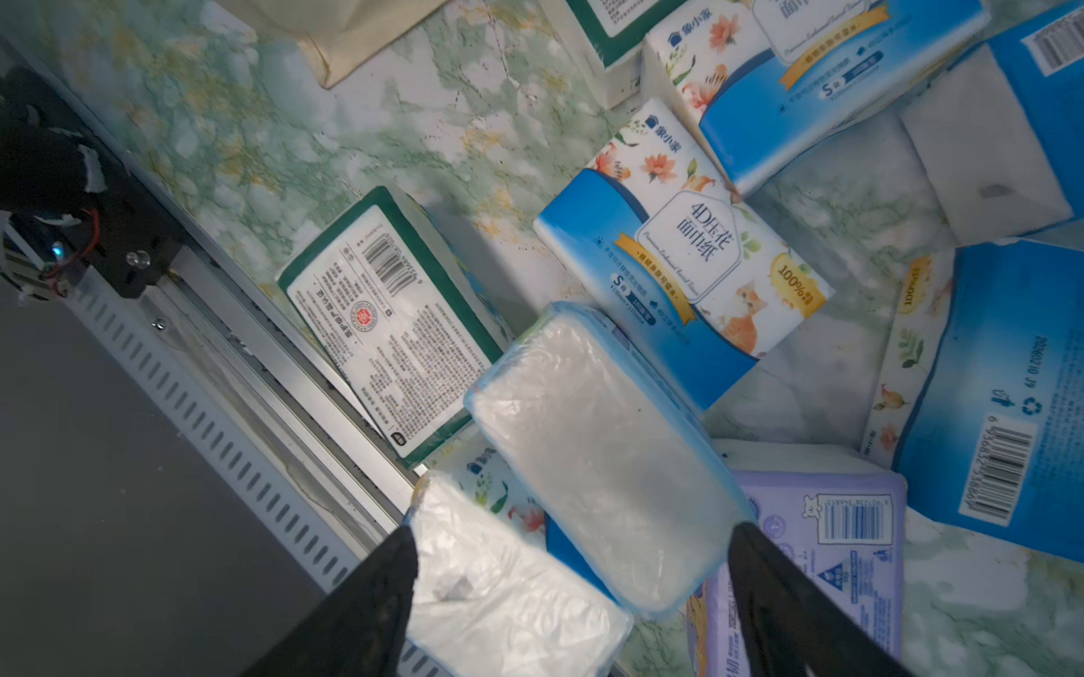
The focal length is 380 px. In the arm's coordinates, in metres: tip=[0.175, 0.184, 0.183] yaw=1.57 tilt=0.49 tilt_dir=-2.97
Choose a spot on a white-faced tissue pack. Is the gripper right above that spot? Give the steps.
White-faced tissue pack: pixel (598, 456)
Spot straight below the gripper: (574, 486)
Error right in the picture ≈ 0.009 m
Error up in the picture ≈ 0.010 m
Picture right, in the arm's axes = (cos(yaw), sin(yaw)) = (cos(1.57), sin(1.57)) = (0.001, 1.000)
Picture up, in the arm's axes = (-sin(yaw), cos(yaw)) = (-1.000, 0.001)
Move = error right × picture right + error up × picture up = 0.009 × (0.001, 1.000) + 0.010 × (-1.000, 0.001) = (-0.010, 0.009) m
Goal = tip + move = (0.175, 0.184) + (-0.010, 0.009) = (0.165, 0.193) m
Distance to move = √((-0.010)² + 0.009²) = 0.013 m
Lined up (within 0.02 m)? 0.013 < 0.02, so yes
